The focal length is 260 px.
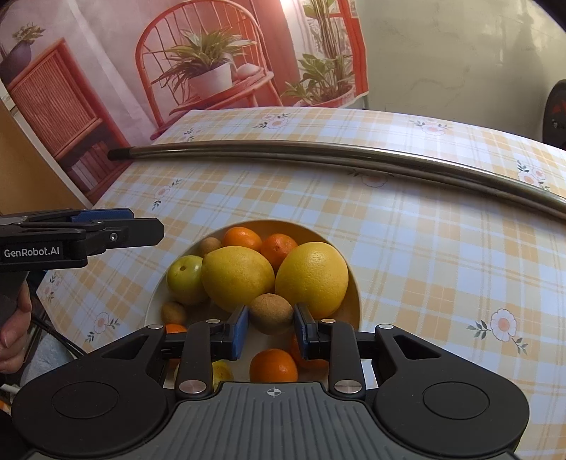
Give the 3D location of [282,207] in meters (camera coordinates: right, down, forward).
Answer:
(0.013, -0.047, 0.308)

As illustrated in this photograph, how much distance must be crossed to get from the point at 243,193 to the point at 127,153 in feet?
1.25

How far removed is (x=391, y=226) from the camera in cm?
25.0

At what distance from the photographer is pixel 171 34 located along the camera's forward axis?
520mm

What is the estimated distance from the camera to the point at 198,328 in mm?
90

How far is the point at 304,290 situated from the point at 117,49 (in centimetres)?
76.3

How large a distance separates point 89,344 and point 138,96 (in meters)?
0.66

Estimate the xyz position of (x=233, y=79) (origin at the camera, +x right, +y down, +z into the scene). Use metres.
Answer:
(-0.121, -0.536, 0.712)

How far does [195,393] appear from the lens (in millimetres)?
55

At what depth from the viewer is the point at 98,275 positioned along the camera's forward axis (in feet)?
1.09

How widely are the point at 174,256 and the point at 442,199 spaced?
1.063 ft

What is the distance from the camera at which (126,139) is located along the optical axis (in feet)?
2.11

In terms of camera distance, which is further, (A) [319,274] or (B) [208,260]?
(B) [208,260]

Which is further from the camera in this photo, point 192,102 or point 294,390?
point 192,102

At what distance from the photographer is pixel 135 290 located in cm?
29.5

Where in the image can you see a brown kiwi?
[271, 312]

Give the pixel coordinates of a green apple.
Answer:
(184, 278)

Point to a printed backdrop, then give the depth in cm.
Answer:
(198, 63), 62.4 cm

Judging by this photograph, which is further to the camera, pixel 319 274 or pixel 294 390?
pixel 319 274

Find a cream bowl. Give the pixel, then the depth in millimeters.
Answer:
(353, 283), 197 millimeters

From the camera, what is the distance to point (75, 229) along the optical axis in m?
0.11
